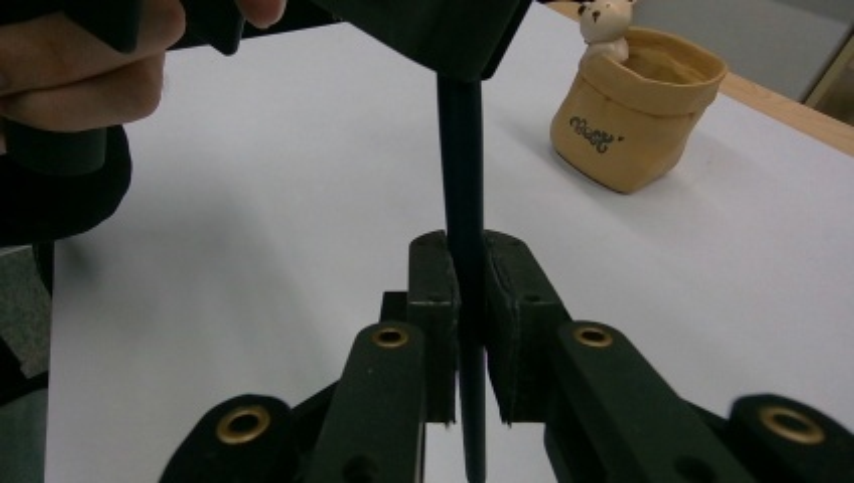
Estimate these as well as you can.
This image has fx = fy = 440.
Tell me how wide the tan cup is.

Approximately 2.9 inches.

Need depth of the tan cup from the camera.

9.6 inches or so.

